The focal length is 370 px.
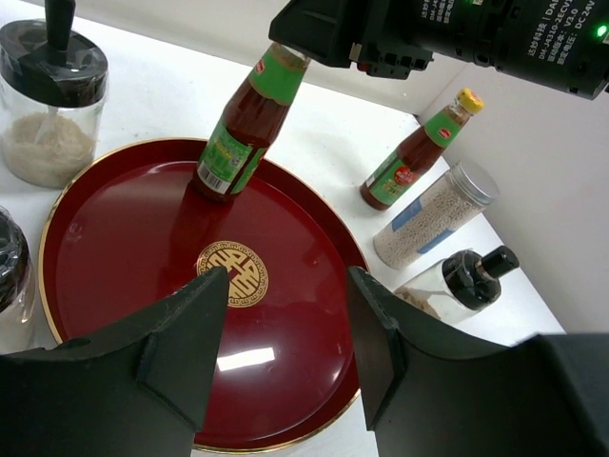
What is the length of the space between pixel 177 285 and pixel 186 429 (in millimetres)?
224

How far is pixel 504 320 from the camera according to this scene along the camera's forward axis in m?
0.55

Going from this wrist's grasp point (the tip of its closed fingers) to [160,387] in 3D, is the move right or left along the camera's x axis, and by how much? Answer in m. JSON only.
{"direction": "left", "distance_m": 0.025}

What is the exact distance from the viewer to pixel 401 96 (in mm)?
826

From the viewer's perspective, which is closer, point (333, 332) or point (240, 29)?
point (333, 332)

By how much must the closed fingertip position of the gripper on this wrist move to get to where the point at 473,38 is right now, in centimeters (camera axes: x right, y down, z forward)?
(9.1, -11.3, 3.1)

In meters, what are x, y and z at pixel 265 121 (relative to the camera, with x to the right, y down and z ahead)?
(-0.026, -0.093, 0.305)

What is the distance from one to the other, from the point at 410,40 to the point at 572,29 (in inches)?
3.13

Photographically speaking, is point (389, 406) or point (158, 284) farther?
point (158, 284)

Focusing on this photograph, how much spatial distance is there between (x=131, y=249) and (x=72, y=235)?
0.04 meters

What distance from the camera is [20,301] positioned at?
0.580ft

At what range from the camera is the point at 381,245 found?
0.47m

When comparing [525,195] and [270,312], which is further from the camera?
[525,195]

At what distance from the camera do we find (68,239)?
0.28 metres

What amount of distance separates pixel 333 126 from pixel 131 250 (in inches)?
16.56

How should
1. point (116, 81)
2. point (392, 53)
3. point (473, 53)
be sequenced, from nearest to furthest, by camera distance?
1. point (473, 53)
2. point (392, 53)
3. point (116, 81)

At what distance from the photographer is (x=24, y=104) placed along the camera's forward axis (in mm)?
246

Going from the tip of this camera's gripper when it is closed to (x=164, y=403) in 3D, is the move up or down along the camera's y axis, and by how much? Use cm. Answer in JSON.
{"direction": "down", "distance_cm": 2.2}

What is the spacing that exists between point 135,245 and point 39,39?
158 mm

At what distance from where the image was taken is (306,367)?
32.6cm

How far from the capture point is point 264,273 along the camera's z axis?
0.36m

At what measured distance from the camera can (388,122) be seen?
75.5 centimetres

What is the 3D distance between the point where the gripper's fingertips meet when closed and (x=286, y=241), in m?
0.26

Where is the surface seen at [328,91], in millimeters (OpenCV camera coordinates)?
(58, -264, 689)

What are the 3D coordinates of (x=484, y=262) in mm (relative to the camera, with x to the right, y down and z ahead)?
(178, 27, 351)

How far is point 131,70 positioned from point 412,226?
384 millimetres

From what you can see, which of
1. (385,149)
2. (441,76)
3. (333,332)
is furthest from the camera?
(441,76)
